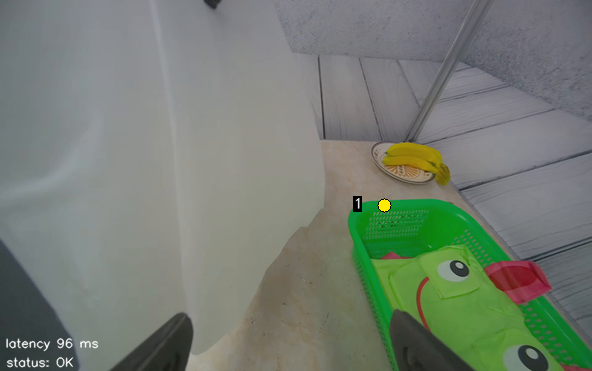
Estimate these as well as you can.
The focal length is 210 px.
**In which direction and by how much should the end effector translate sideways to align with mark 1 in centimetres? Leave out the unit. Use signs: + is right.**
17.7

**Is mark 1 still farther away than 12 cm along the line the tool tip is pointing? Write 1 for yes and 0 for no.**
1

